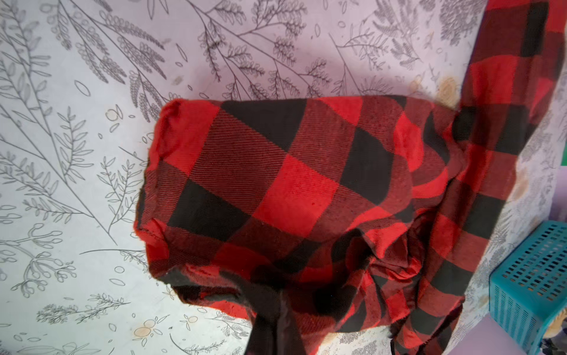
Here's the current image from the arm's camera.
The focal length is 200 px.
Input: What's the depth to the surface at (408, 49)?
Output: roughly 17.1 centimeters
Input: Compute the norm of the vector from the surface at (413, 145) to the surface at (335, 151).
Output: roughly 8.8 centimeters
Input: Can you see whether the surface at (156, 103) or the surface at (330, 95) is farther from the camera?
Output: the surface at (330, 95)
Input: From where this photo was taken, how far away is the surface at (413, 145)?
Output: roughly 16.0 centimeters
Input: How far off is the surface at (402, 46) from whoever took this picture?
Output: roughly 16.8 centimeters
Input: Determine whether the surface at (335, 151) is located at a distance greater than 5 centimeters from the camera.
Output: yes
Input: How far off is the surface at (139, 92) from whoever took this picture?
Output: roughly 11.6 centimeters
